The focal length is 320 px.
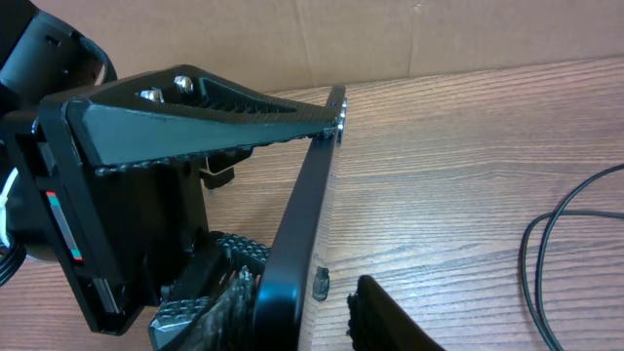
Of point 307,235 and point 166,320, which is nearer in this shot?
point 307,235

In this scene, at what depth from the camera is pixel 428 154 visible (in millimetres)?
415

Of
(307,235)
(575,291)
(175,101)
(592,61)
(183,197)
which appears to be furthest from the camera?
(592,61)

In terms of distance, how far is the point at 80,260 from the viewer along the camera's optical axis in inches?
4.43

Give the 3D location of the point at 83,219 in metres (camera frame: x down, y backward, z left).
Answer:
(0.015, -0.102, 0.074)

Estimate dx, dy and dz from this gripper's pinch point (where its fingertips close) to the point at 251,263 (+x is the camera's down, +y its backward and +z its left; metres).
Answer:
(0.013, -0.074, 0.031)

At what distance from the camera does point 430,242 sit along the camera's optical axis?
365 millimetres

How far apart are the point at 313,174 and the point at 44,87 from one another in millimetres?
158

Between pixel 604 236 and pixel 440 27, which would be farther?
pixel 440 27

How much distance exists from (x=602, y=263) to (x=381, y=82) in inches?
13.44

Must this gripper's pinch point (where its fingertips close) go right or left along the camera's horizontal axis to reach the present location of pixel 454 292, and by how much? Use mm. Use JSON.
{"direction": "right", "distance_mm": 157}

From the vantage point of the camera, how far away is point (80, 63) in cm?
17.2

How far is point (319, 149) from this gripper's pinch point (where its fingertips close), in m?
0.04

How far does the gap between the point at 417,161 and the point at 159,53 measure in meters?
0.39

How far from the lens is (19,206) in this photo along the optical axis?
0.11m

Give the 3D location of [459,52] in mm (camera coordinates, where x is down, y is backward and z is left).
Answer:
(-168, -434, -208)

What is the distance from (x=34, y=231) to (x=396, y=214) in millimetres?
344

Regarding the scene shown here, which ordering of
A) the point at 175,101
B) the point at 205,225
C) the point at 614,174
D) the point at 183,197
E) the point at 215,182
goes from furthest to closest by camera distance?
the point at 614,174 > the point at 215,182 > the point at 205,225 > the point at 183,197 > the point at 175,101

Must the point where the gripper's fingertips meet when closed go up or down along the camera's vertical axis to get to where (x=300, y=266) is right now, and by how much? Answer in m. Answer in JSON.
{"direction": "up", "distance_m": 0.017}

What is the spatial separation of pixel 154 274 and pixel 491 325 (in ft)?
1.08

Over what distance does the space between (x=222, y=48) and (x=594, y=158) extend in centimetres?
48.9

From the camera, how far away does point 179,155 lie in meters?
0.10

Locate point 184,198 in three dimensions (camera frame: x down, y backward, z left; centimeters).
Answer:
(1.2, -15.8, 6.2)

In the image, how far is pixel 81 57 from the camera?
17.2cm

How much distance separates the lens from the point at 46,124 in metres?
0.09

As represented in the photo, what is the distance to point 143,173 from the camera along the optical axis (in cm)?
13.0
